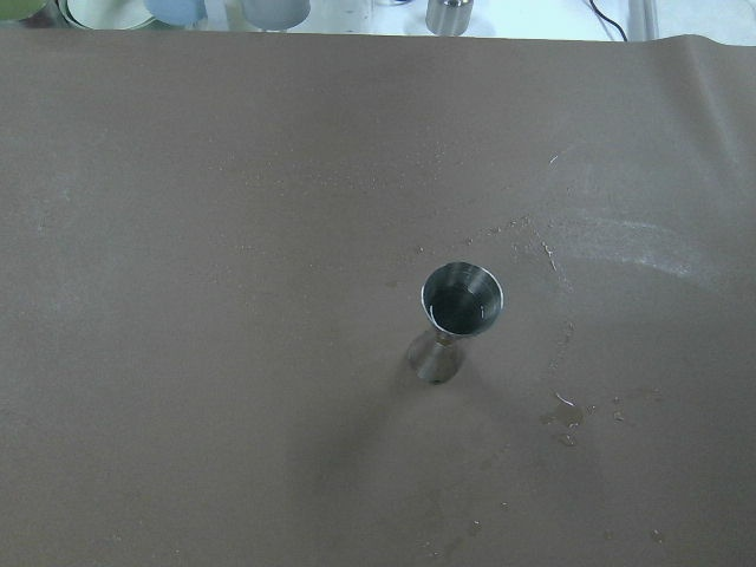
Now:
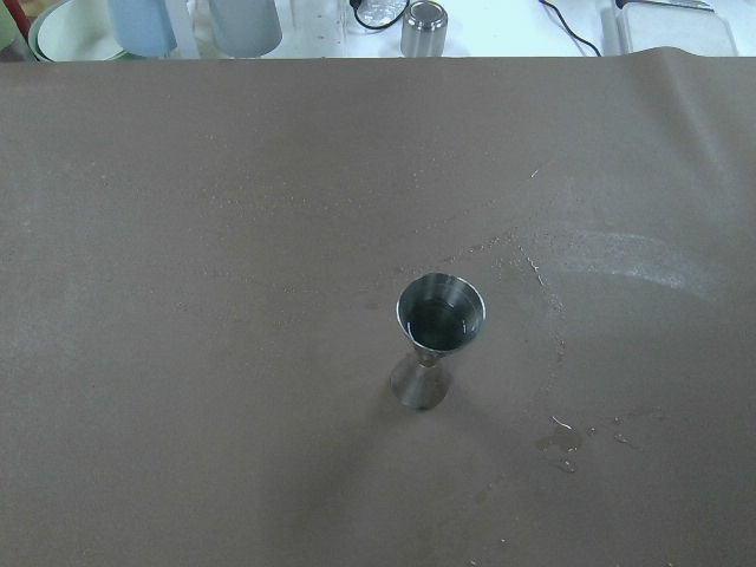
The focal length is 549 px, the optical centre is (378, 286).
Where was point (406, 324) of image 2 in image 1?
[429, 307]
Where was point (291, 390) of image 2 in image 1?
[315, 360]
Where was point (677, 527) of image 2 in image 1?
[666, 499]
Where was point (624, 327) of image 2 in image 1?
[630, 313]
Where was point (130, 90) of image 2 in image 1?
[162, 61]
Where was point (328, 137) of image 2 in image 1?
[354, 116]
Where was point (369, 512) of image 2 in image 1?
[384, 474]
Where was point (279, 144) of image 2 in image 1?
[306, 121]
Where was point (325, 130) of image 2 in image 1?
[351, 108]
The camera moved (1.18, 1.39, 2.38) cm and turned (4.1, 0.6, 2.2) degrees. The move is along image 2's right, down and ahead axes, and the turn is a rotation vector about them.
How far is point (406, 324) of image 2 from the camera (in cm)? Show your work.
Match in image 1: (429, 307)
Lens distortion: small
Without the rotation = (429, 307) rotated by (-4.1, -0.6, -2.2) degrees = (425, 345)
Parallax in y = 345 - 324 = 21 px
Pixels from centre = 345 - 286 = 59 px
Depth = (focal length * move down - pixels from centre * move ahead) / parallax = (549 * 1.39 - 59 * 2.38) / 21 = (763.11 - 140.42) / 21 = 622.69 / 21 = 29.7 cm
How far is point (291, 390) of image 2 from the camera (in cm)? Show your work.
Match in image 1: (315, 360)
Lens distortion: small
Without the rotation = (315, 360) rotated by (-4.1, -0.6, -2.2) degrees = (312, 403)
Parallax in x = 312 - 291 = 21 px
Pixels from centre = 312 - 378 = -66 px
Depth = (focal length * move right - pixels from centre * move ahead) / parallax = (549 * 1.18 - (-66) * 2.38) / 21 = (647.82 - (-157.08)) / 21 = 804.9 / 21 = 38.3 cm
